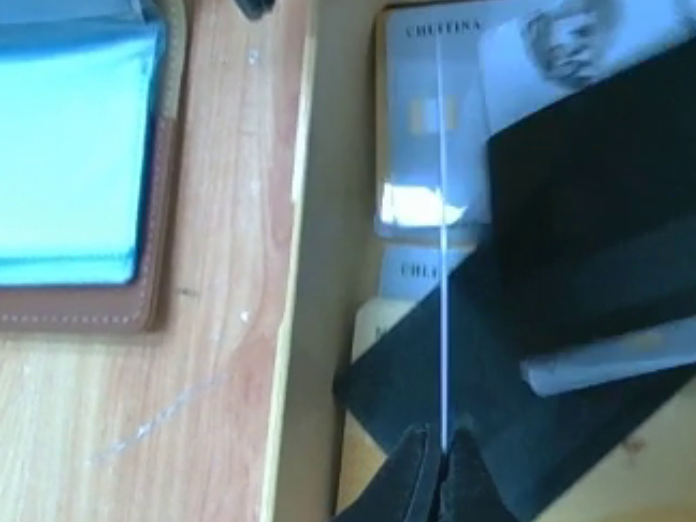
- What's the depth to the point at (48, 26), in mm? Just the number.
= 259
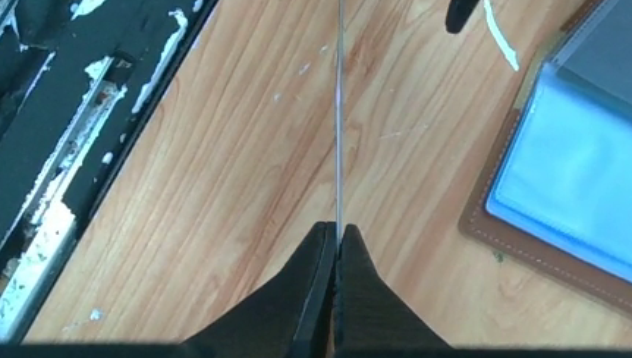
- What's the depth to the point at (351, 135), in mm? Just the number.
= 263
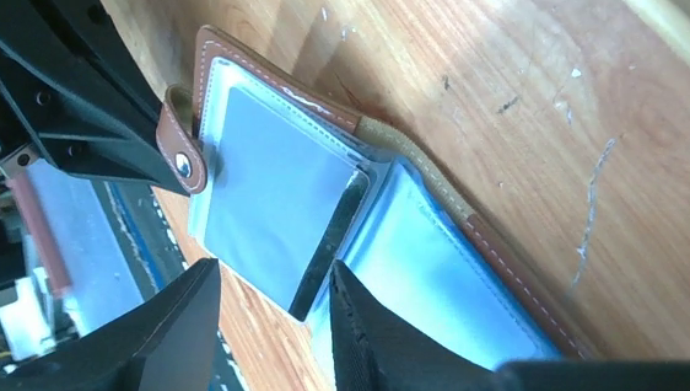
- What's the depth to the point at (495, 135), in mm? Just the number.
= 134
